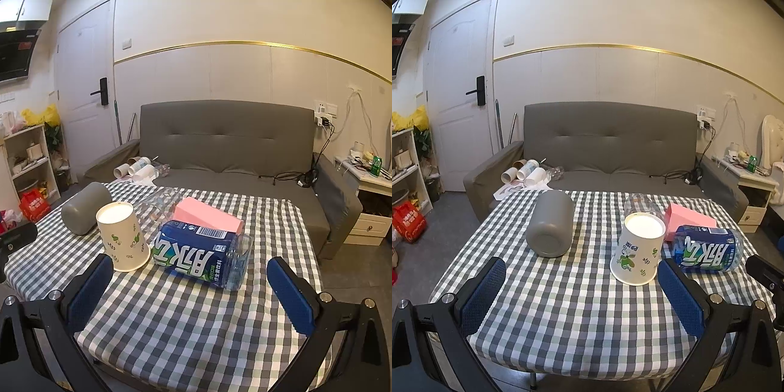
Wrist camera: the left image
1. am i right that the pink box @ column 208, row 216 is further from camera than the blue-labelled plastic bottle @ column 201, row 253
yep
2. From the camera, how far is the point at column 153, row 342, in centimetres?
14.5
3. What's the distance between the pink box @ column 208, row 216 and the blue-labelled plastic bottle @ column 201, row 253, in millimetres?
81
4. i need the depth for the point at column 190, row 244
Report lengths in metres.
0.200
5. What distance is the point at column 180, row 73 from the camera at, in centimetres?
107.8
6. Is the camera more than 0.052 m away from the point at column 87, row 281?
yep
